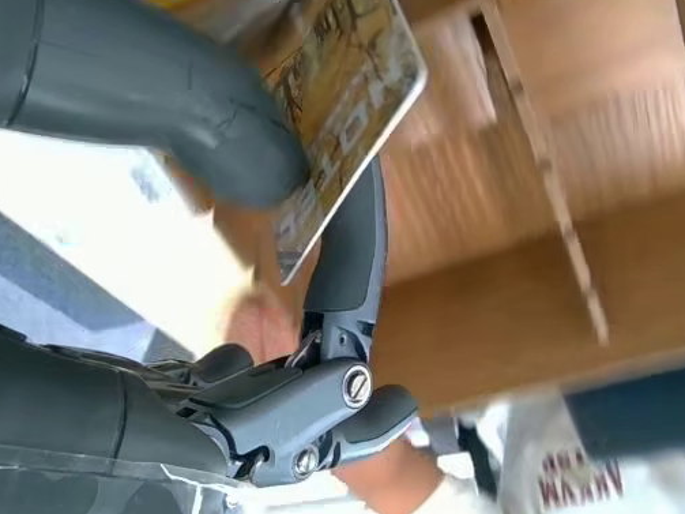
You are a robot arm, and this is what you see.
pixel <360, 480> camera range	651 millimeters
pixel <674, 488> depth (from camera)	694 millimeters
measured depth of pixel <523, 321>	234 millimeters
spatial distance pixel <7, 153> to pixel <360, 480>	528 millimeters
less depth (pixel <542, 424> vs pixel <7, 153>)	pixel <7, 153>
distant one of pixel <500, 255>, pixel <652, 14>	pixel <500, 255>
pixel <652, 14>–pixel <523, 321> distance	115 millimeters
